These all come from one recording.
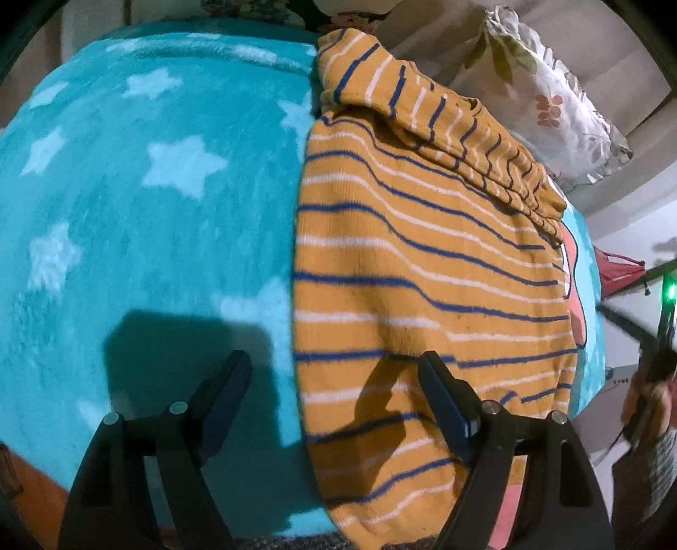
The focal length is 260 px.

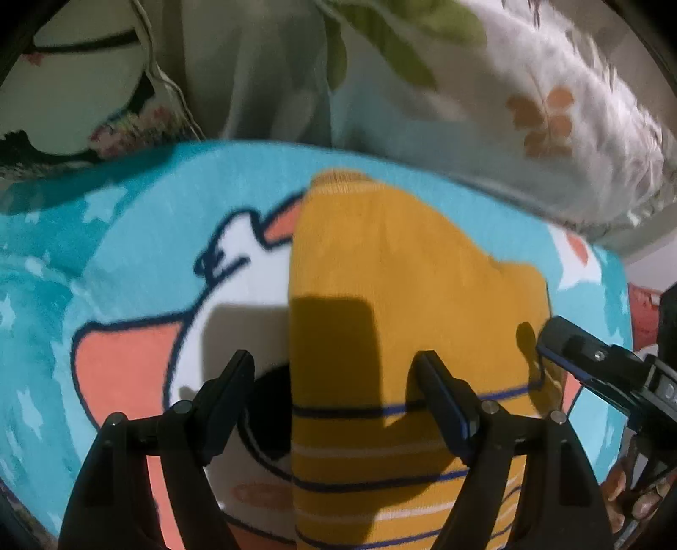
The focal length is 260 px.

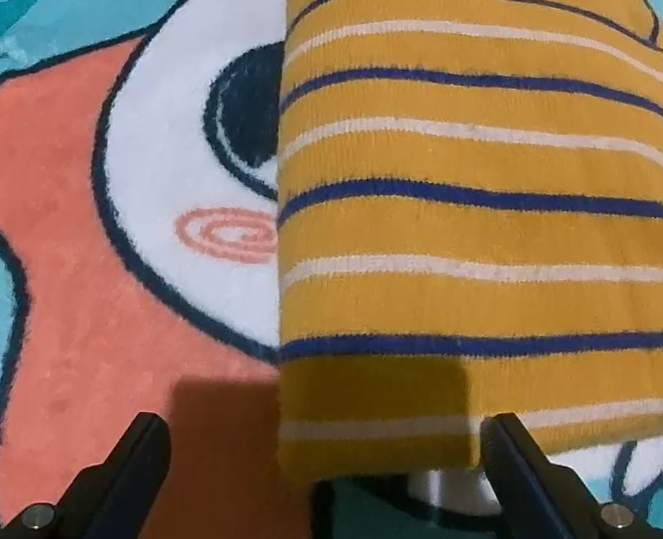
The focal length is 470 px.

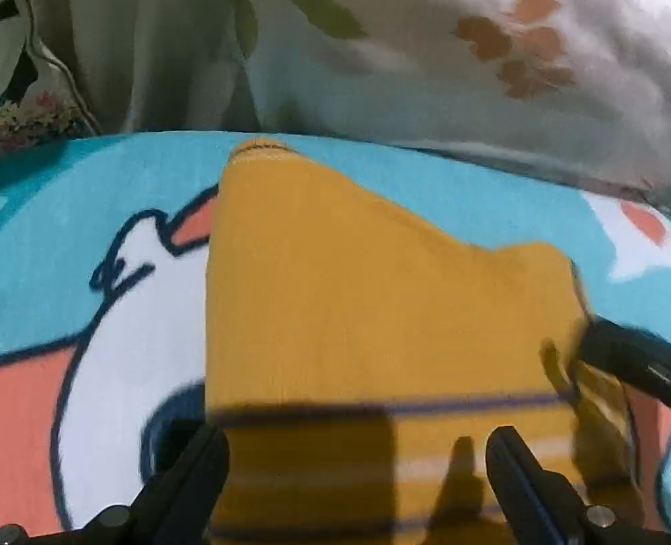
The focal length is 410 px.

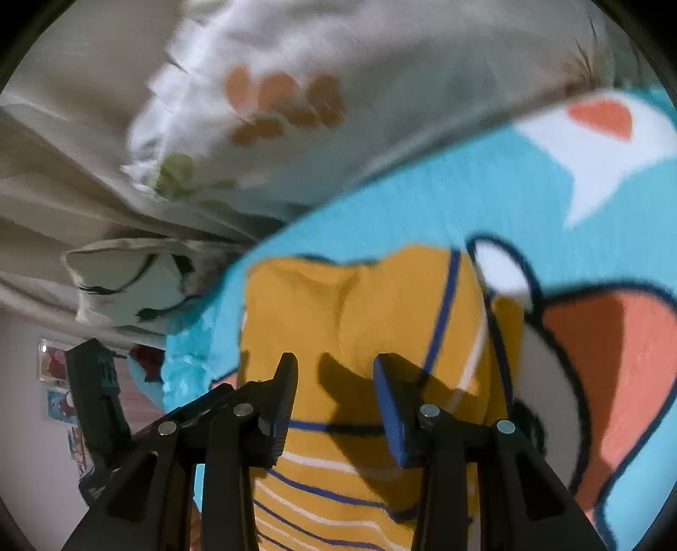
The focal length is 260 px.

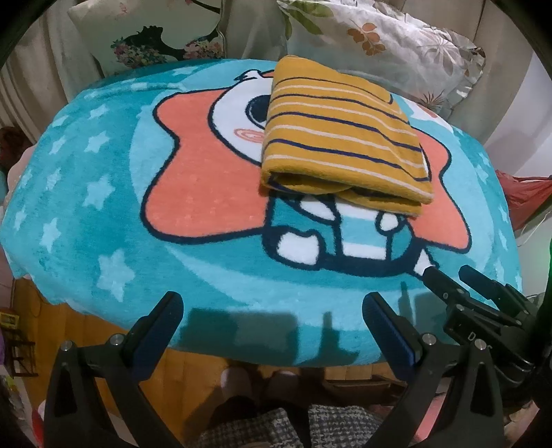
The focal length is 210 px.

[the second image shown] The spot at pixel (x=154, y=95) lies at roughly 5.3 inches from the camera.
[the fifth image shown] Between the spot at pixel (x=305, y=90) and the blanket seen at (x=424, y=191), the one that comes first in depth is the spot at pixel (x=305, y=90).
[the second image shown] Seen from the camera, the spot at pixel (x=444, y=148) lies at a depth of 7.3 inches.
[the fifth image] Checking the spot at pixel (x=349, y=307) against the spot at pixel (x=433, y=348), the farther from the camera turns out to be the spot at pixel (x=349, y=307).
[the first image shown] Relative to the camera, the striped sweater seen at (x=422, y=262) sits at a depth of 6.6 inches.
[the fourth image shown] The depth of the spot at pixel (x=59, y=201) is 9.1 inches.
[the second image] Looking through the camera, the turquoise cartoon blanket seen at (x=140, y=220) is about 6.5 inches away.
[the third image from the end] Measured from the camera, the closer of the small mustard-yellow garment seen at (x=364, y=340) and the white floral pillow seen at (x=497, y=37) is the small mustard-yellow garment.
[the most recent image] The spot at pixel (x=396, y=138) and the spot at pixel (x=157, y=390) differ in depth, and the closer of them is the spot at pixel (x=396, y=138).
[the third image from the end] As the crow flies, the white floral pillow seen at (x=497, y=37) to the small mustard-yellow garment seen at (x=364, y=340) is 7.1 inches.
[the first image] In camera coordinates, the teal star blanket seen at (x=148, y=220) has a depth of 4.6 inches.
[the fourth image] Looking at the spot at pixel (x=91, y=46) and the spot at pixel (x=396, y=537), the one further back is the spot at pixel (x=91, y=46).
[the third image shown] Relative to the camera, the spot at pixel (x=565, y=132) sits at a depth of 5.3 inches.
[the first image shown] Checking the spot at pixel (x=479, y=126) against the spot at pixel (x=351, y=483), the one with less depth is the spot at pixel (x=351, y=483).
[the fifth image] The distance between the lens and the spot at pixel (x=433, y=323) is 4.3 inches.
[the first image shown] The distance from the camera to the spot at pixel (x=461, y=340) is 6.3 inches.
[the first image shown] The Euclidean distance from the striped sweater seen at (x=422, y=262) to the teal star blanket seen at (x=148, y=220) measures 6.8 inches.
